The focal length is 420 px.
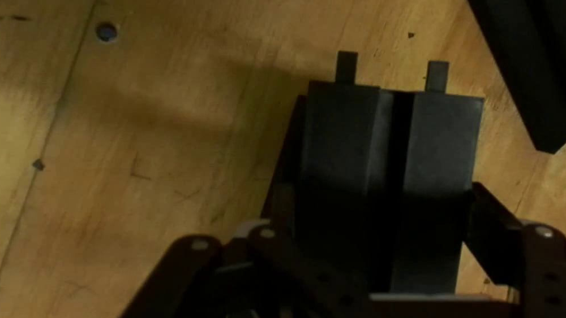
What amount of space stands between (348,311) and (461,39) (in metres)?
0.229

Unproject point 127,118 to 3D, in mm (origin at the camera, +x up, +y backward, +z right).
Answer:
(20, -207, -76)

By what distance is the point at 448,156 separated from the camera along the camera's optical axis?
0.152 meters

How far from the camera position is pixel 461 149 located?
15.2 cm

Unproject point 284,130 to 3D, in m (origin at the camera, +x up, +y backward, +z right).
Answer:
(0.016, -0.234, 0.001)

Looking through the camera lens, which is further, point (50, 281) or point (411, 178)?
point (50, 281)

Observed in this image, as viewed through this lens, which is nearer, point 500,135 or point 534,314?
point 534,314

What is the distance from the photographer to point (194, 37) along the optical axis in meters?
0.209

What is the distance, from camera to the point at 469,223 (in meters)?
0.155

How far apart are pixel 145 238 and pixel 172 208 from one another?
0.021 metres

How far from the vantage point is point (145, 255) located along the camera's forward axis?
225 millimetres

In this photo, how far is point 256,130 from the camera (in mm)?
229

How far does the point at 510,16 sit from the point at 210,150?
20.2 centimetres

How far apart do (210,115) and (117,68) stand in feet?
0.163

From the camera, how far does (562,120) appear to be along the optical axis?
11.15 inches

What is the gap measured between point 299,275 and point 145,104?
0.145m

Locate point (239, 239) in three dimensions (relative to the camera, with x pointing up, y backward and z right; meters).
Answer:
(-0.024, -0.126, -0.013)

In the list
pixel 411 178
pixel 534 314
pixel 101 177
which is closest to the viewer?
pixel 534 314

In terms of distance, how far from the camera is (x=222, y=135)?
0.735ft

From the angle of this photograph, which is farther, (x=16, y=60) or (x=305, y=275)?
(x=16, y=60)

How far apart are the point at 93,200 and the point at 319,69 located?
13.7cm

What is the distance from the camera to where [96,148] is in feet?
0.676

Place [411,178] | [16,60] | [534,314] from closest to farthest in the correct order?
[534,314]
[411,178]
[16,60]
